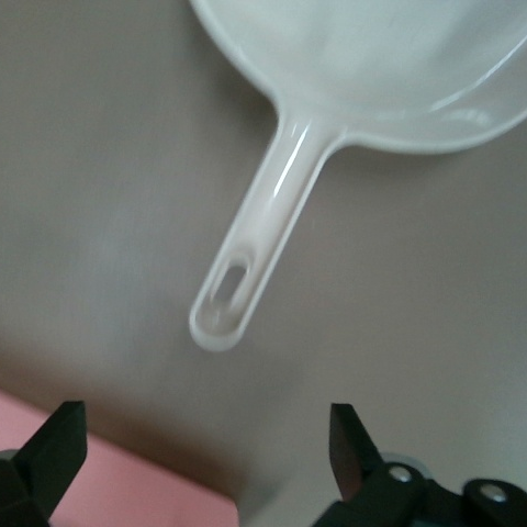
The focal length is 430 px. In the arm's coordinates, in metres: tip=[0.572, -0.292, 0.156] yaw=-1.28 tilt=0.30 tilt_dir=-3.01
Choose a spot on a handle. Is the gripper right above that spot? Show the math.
Handle: at (300, 148)
Spot straight below the gripper: (222, 324)
Error right in the image ≈ 0.043 m
Error up in the image ≈ 0.092 m
Image right, in the arm's axes = (cos(yaw), sin(yaw)) = (cos(-1.28), sin(-1.28)) = (0.287, -0.958)
Image up, in the arm's axes = (-sin(yaw), cos(yaw)) = (0.958, 0.287)
Move = error right × image right + error up × image up = 0.043 × (0.287, -0.958) + 0.092 × (0.958, 0.287) = (0.100, -0.015) m
Goal = tip + move = (0.572, -0.292) + (0.100, -0.015) = (0.672, -0.307) m
Distance to move = √(0.100² + (-0.015)²) = 0.101 m
Lined up (within 0.02 m)? 0.101 ≥ 0.02, so no
